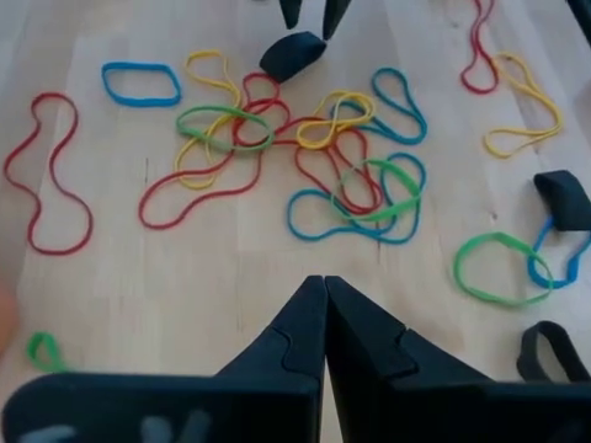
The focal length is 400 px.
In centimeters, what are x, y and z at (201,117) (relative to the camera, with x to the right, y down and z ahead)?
(-7.5, -8.2, 31.2)

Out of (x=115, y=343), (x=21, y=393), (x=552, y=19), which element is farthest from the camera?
(x=552, y=19)

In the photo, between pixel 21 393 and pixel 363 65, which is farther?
pixel 363 65

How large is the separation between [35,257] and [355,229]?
0.706 feet

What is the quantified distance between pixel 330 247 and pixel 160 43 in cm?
23.5

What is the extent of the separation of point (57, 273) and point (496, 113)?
35.6 centimetres

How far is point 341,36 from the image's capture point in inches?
14.37

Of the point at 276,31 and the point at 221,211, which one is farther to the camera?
the point at 276,31

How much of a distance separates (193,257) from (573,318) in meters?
0.252

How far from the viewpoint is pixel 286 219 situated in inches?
11.03

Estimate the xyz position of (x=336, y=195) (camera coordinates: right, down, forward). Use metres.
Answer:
(0.029, -0.019, 0.292)

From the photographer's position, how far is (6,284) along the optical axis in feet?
0.796

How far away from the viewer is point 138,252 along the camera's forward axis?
26.0 cm

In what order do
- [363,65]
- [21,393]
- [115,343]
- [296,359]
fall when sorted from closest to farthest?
1. [21,393]
2. [296,359]
3. [115,343]
4. [363,65]

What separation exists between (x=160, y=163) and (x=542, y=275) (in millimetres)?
280

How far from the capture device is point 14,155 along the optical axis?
283 millimetres

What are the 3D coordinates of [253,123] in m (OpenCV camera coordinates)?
(-0.034, -0.077, 0.313)

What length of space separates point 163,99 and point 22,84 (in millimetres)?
118

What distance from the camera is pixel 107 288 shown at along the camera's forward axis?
0.812 feet

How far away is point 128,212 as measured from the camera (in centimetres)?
27.2

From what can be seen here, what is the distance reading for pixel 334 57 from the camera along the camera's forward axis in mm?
353

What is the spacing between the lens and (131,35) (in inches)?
13.59

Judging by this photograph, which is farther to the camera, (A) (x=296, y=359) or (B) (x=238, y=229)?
(B) (x=238, y=229)
